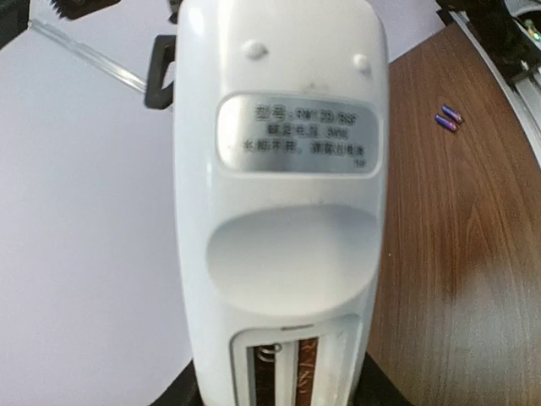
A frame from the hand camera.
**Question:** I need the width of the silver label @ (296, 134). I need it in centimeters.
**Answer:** approximately 1.4 centimeters

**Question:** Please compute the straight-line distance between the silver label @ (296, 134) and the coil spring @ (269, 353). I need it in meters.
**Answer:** approximately 0.051 meters

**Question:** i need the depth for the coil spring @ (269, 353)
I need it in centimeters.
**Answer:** approximately 6.4 centimeters

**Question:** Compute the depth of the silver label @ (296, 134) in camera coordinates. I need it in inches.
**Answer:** approximately 2.0 inches

